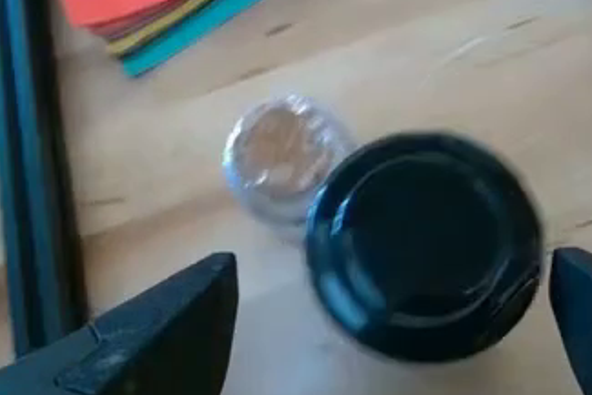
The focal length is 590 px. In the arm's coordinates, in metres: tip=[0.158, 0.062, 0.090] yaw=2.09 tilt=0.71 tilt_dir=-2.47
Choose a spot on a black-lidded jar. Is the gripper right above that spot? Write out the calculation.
Black-lidded jar: pixel (423, 243)
Where the gripper would land: (387, 279)
Gap right in the image: about 0.008 m
Gap up in the image: about 0.007 m
Image right, in the arm's axes = (cos(yaw), sin(yaw)) = (cos(2.09), sin(2.09)) = (-0.496, 0.868)
Image up, in the arm's axes = (-sin(yaw), cos(yaw)) = (-0.868, -0.496)
Move = gap right * image right + gap up * image up = 0.008 * (-0.496, 0.868) + 0.007 * (-0.868, -0.496) = (-0.010, 0.003) m
New position = tip + move = (0.158, 0.062) + (-0.010, 0.003) = (0.148, 0.065) m
Distance to move = sqrt((-0.010)^2 + 0.003^2) = 0.010 m
Lined up (within 0.02 m)? 0.010 < 0.02, so yes
